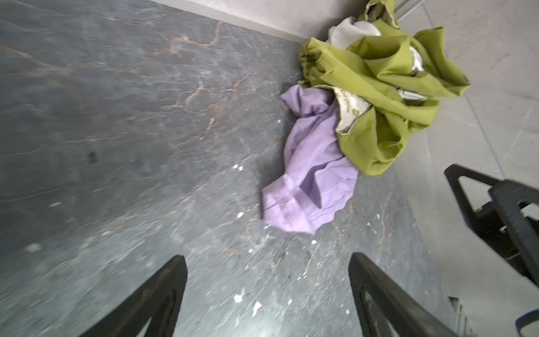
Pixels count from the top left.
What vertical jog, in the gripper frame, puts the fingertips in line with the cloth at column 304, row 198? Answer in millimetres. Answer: down 48 millimeters
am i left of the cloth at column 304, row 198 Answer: yes
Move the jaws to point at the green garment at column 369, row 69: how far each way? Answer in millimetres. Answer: right 188 millimeters and up 72 millimeters
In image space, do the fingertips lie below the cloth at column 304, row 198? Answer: yes
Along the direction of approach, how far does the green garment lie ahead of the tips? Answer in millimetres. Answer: 313 millimeters
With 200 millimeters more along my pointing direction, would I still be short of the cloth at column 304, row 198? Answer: no
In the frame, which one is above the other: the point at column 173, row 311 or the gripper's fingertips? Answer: the gripper's fingertips
